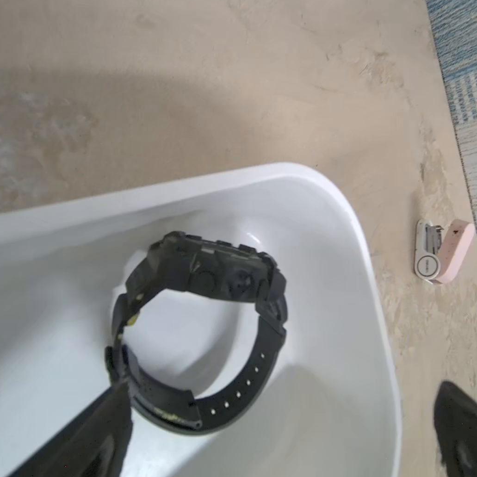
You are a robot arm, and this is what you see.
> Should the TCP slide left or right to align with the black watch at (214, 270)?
Left.
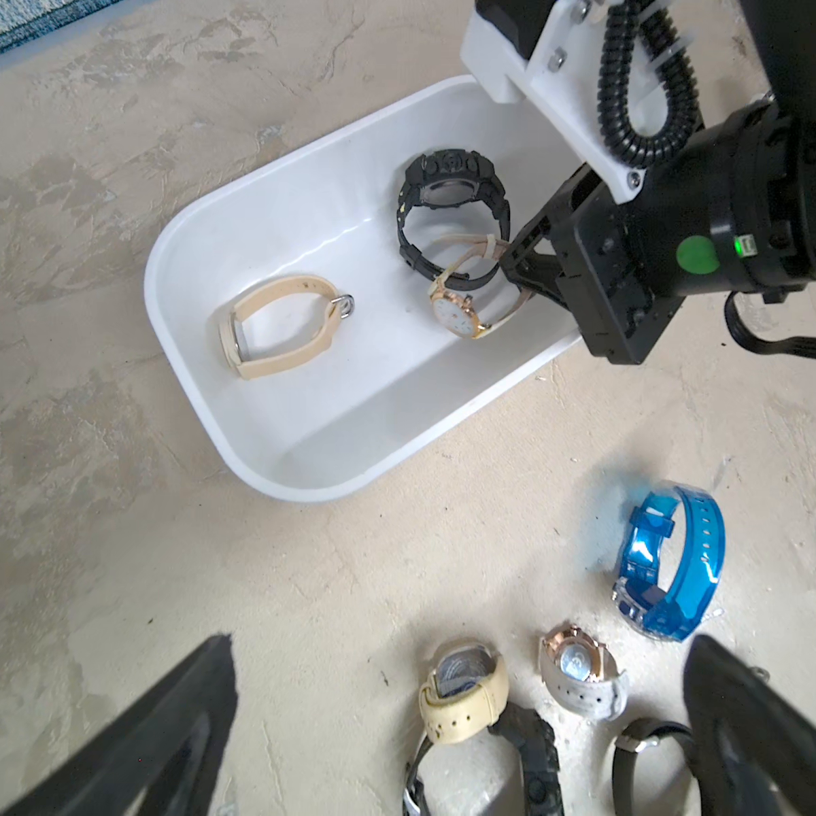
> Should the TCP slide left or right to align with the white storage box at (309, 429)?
Left.
